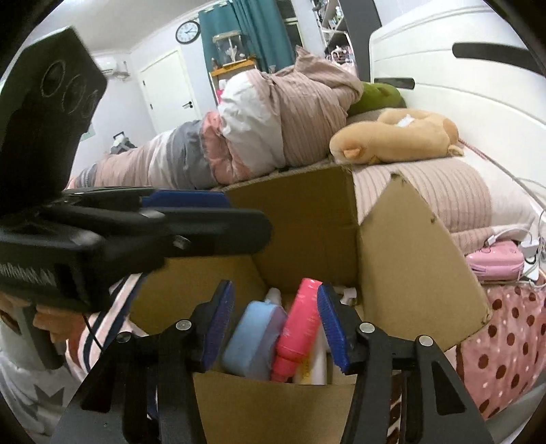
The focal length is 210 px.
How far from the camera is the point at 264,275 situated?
27.7 centimetres

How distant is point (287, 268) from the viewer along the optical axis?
26.1cm

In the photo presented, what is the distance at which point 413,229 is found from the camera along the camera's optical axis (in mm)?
123

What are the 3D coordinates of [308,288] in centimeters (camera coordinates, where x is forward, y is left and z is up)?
(18.6, -3.3, -5.1)

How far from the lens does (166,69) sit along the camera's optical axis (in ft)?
7.24

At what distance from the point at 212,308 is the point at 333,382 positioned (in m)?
0.17

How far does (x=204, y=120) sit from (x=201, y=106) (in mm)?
2694

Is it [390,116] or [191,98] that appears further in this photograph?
[191,98]

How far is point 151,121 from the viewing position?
2765 mm

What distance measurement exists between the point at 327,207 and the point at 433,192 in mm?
190

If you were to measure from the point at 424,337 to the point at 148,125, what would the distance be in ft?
12.77

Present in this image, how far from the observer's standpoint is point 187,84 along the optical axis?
2401 millimetres

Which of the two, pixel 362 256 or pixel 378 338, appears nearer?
pixel 378 338

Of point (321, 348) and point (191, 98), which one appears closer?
point (321, 348)

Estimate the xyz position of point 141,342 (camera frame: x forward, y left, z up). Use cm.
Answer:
(6.2, 5.1, -4.3)

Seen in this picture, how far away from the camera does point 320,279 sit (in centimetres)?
26.1

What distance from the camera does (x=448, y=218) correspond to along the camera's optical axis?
0.22m
